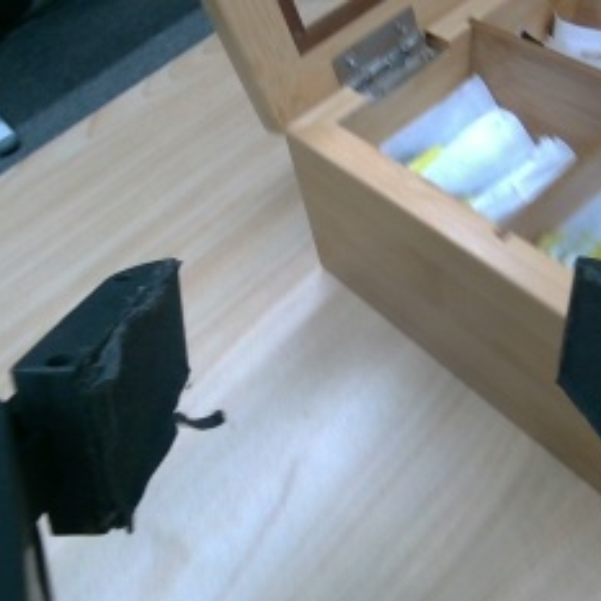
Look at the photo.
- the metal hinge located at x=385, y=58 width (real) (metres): 0.02
